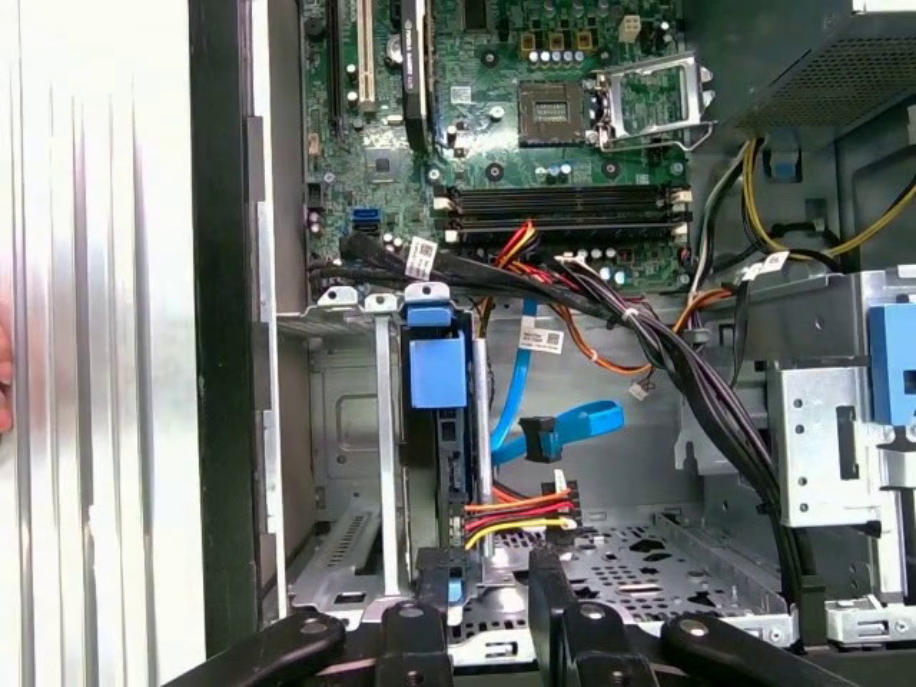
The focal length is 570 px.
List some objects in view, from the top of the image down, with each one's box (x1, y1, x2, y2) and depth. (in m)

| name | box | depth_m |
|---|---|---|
| green motherboard | [302, 0, 688, 292] | 0.363 |
| black RAM slot | [326, 0, 342, 136] | 0.352 |
| yellow cable | [743, 145, 916, 258] | 0.350 |
| black RAM slot | [445, 218, 678, 248] | 0.337 |

